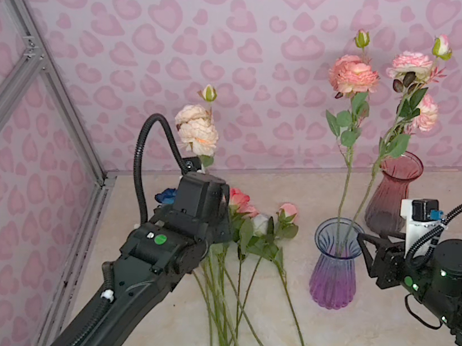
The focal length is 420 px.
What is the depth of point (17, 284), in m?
0.910
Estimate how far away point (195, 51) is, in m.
0.987
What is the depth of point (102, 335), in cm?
45.0
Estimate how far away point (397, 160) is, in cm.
99.7
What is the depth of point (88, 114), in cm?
110.8
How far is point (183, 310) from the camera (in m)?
0.962
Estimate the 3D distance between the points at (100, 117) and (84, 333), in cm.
81.5
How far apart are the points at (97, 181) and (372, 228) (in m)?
0.820
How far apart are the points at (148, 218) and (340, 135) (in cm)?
37.6
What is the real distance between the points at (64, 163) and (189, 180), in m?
0.706
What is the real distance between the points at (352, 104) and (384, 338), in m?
0.504
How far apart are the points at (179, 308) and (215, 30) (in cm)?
63.8
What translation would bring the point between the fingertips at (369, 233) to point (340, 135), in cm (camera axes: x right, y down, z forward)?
-4.3, -17.8, 4.1
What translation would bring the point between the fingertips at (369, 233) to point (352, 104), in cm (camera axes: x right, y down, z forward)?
-2.4, -23.1, 3.1
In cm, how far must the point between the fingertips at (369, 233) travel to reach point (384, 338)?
31.2
